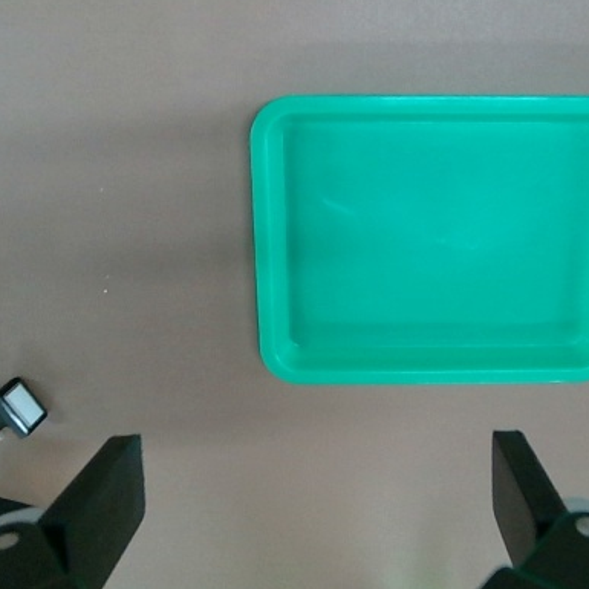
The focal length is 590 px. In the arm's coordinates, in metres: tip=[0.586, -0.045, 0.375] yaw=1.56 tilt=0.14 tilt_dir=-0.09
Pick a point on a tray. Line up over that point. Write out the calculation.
Tray: pixel (442, 239)
Spot straight below the gripper: (345, 185)
Error right in the image: about 0.090 m
Error up in the image: about -0.051 m
Image right, in the arm's axes = (cos(yaw), sin(yaw)) = (cos(1.56), sin(1.56)) = (0.011, 1.000)
Image up, in the arm's axes = (-sin(yaw), cos(yaw)) = (-1.000, 0.011)
Move = error right * image right + error up * image up = 0.090 * (0.011, 1.000) + (-0.051) * (-1.000, 0.011) = (0.052, 0.089) m
New position = tip + move = (0.586, -0.045) + (0.052, 0.089) = (0.638, 0.044) m
Distance to move = sqrt(0.052^2 + 0.089^2) = 0.103 m
Already lined up (within 0.02 m)? 0.103 >= 0.02, so no
